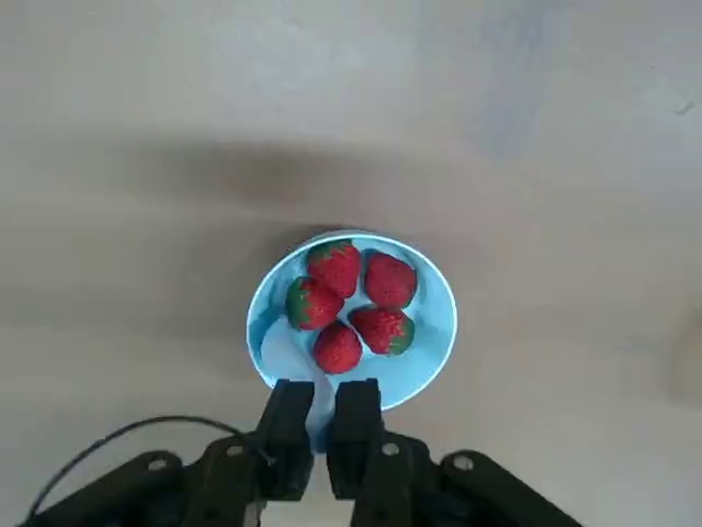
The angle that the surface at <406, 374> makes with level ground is 63°.
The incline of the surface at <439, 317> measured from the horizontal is 65°.
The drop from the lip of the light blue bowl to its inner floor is 3.5 centimeters.
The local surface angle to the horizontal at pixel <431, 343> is 64°.
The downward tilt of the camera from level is 68°.
